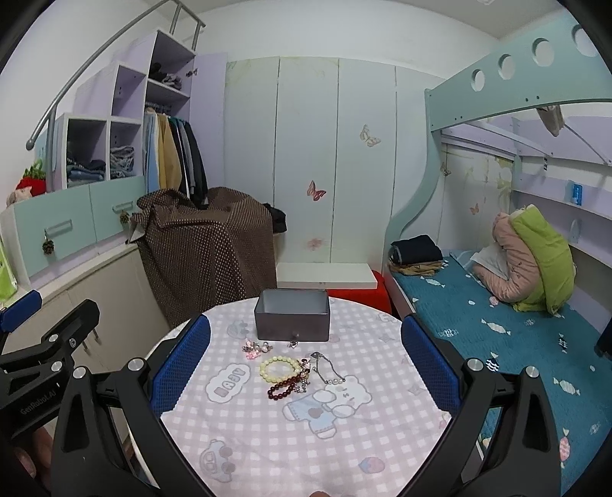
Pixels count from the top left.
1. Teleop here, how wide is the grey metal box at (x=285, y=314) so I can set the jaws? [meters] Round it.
0.14 meters
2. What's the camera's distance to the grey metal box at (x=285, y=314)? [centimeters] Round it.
42 centimeters
